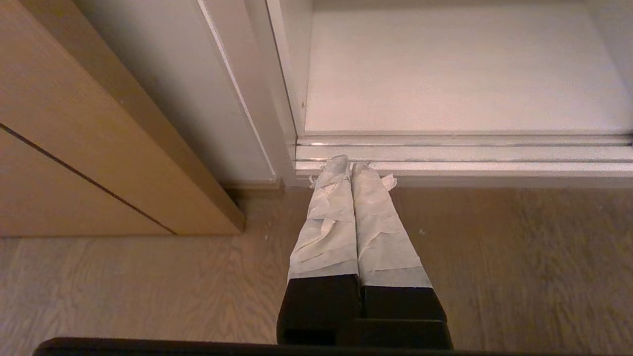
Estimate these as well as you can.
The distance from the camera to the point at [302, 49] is 28.1 in.
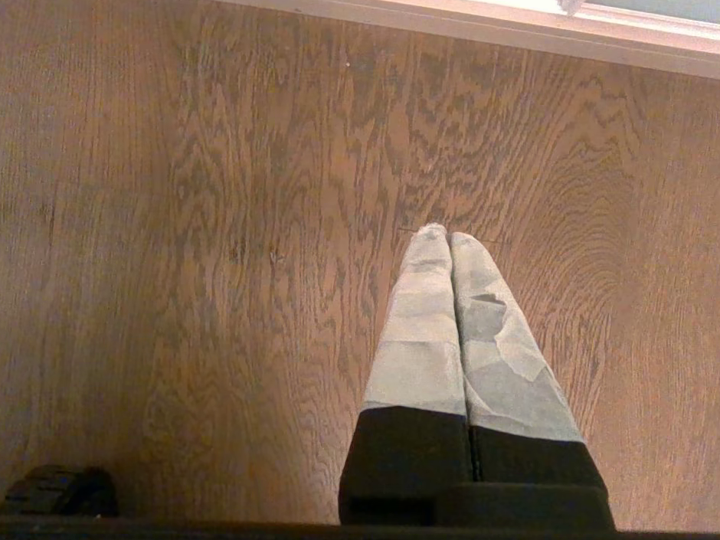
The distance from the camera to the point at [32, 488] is 19.7 in.
